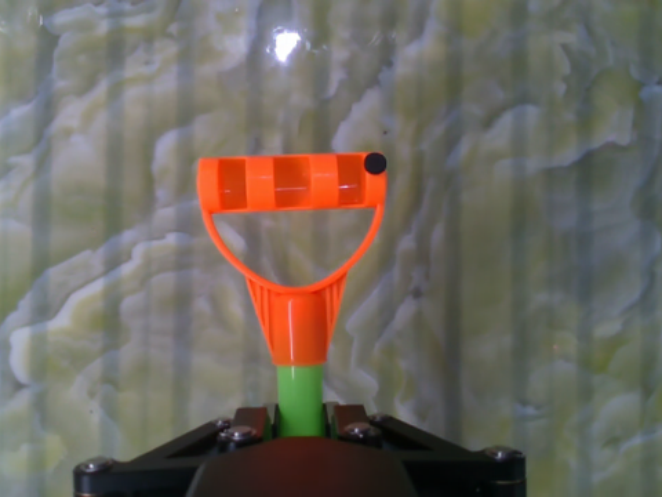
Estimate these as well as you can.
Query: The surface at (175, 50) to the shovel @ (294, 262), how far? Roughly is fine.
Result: It's about 142 millimetres.
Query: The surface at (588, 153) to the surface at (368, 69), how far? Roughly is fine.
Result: It's about 143 millimetres.
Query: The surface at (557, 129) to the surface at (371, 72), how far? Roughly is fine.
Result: It's about 118 millimetres.
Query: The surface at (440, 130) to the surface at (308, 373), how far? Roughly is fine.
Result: It's about 249 millimetres.
